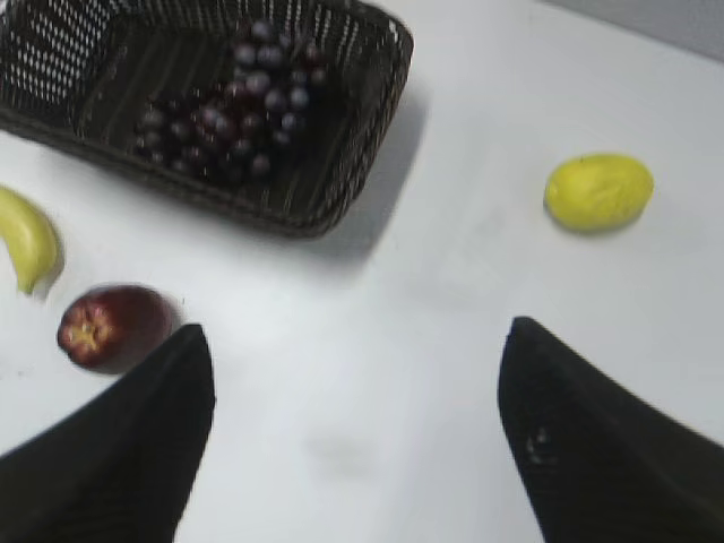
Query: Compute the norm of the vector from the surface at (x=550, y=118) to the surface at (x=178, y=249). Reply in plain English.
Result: Close to 35.2 centimeters.
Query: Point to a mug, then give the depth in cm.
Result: There isn't a mug in this view.
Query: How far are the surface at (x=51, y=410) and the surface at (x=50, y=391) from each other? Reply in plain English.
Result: approx 1.5 centimeters
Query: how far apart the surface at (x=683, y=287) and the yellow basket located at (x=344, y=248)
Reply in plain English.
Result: I can't see the yellow basket here.
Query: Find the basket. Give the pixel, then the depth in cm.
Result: (x=350, y=157), 41.2 centimeters
